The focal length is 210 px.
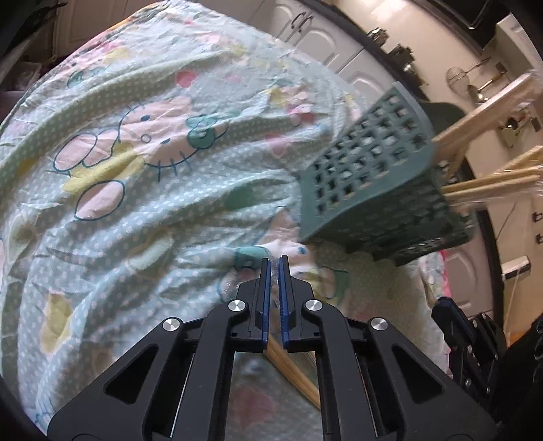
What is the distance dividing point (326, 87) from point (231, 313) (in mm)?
409

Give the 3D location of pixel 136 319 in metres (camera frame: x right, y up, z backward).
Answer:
(-0.069, -0.053, -0.081)

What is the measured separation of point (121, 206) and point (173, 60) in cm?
17.4

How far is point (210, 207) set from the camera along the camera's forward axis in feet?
0.422

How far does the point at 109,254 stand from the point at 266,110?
192 millimetres

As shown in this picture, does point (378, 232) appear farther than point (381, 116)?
Yes

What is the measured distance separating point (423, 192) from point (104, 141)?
209 mm

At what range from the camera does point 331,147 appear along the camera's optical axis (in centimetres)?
16.2

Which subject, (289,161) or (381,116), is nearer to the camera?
(381,116)

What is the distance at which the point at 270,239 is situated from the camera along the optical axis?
0.476 feet

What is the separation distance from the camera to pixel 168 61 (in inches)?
6.09

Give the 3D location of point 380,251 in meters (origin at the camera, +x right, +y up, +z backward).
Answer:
(0.116, -0.037, -0.200)

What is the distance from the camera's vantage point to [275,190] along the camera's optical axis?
16.5 centimetres

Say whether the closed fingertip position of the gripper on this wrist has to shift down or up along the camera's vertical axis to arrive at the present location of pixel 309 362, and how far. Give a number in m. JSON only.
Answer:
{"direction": "down", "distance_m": 0.069}

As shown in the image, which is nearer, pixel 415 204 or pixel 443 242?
pixel 415 204

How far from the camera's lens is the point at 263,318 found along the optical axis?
77 mm

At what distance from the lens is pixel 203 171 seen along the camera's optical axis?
0.137 metres

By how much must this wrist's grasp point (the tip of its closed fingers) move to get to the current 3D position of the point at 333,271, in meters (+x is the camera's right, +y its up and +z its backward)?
(0.051, -0.011, -0.033)

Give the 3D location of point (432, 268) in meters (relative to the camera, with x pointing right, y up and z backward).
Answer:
(0.318, -0.102, -0.312)

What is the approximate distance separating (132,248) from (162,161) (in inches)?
2.34

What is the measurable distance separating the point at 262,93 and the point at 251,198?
148 millimetres

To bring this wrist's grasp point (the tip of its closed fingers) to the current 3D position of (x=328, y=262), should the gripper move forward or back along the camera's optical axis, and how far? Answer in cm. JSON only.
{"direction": "forward", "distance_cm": 3.5}

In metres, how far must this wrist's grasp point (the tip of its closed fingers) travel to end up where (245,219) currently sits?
0.038

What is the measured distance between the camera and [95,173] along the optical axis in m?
0.093

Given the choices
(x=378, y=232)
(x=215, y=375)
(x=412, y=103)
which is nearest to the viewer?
(x=215, y=375)

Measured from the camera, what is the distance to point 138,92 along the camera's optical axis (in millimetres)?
128

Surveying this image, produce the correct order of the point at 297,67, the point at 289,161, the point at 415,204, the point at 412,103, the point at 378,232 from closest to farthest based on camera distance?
the point at 412,103
the point at 415,204
the point at 378,232
the point at 289,161
the point at 297,67
